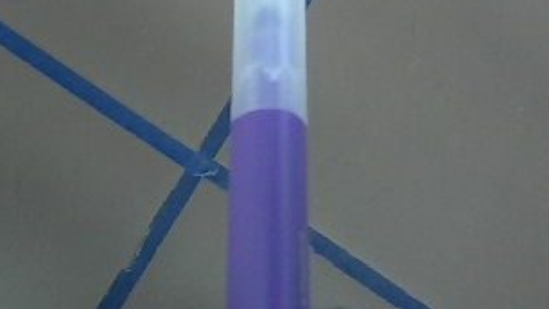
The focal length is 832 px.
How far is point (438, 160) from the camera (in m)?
0.454
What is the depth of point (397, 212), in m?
0.444
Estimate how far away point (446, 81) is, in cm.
46.5
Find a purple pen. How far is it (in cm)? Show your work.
Pixel: (266, 212)
Opposite edges: (229, 219), (308, 218)
Size in pixels = √((308 − 229)² + (219 − 218)²) = 79 px
Real size ≈ 1.6 cm
Depth = focal length × real size / size in pixels = 832 × 1.6 / 79 = 16.9 cm
